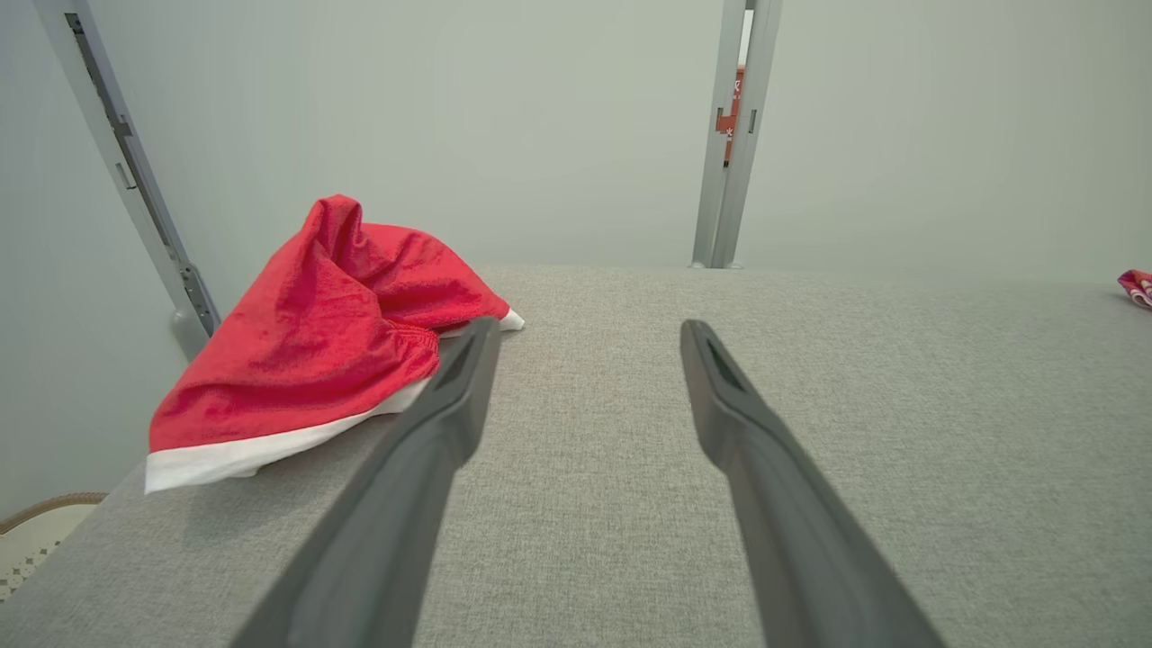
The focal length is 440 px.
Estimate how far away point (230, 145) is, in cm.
72.6
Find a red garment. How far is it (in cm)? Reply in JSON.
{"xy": [326, 340], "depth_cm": 23.9}
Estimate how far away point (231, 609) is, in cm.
18.7
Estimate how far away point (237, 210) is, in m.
0.78
